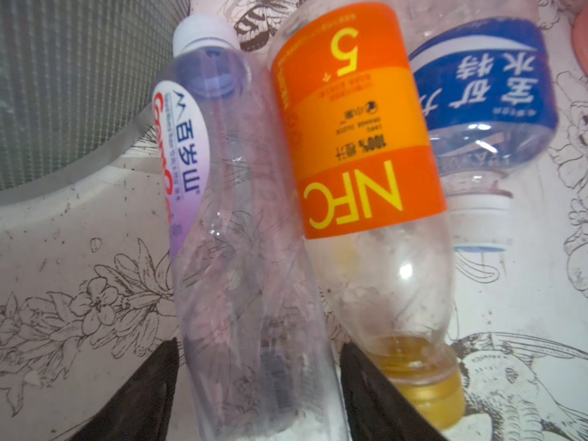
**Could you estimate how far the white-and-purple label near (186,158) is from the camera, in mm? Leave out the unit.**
77

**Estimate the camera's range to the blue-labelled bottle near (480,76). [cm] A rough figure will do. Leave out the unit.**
11

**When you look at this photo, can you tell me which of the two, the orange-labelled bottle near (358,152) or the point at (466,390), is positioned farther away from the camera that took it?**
point at (466,390)

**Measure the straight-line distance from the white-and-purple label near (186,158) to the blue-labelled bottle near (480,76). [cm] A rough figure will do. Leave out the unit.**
12

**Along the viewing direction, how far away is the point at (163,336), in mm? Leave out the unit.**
110

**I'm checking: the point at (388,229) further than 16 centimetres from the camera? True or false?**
False

